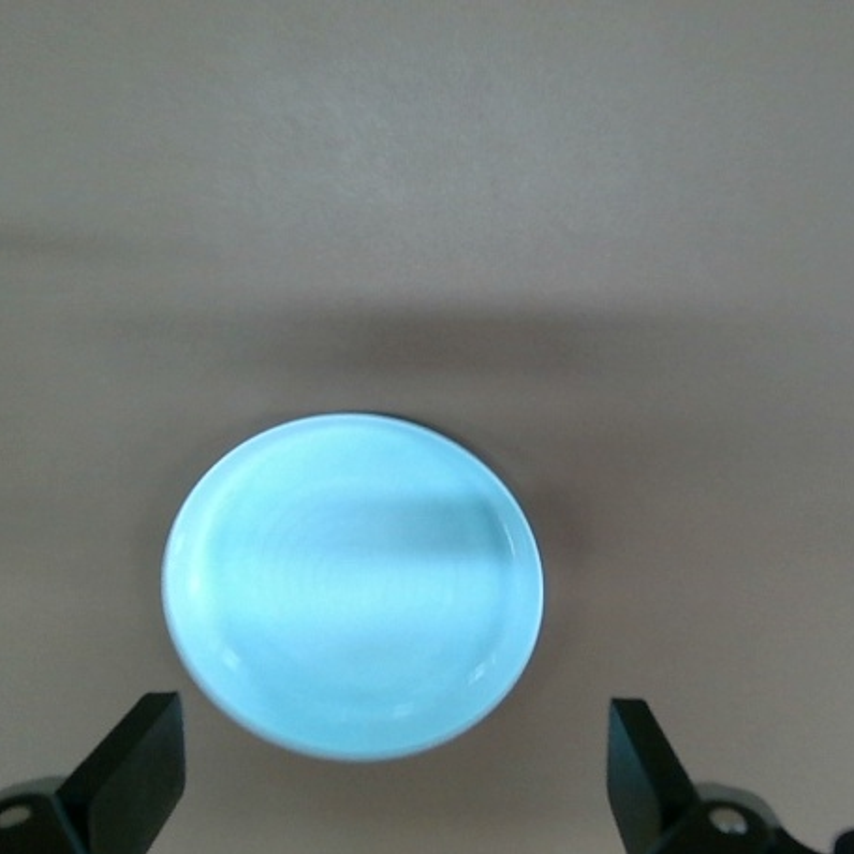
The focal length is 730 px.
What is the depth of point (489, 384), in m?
0.341
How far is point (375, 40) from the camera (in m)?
0.301
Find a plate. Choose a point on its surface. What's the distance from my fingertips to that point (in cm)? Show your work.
Where the fingertips would meet: at (402, 716), depth ≈ 16.4 cm
Plate: at (353, 566), depth ≈ 35.9 cm
Forward = object depth - fingertip depth = 35.9 - 16.4 = 19.5 cm
Right of the fingertips ≈ -3.7 cm
Down from the fingertips ≈ -0.3 cm
Distance = sqrt(forward^2 + right^2 + down^2) = sqrt(19.5^2 + (-3.7)^2 + (-0.3)^2) = 19.9 cm
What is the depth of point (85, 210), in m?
0.318
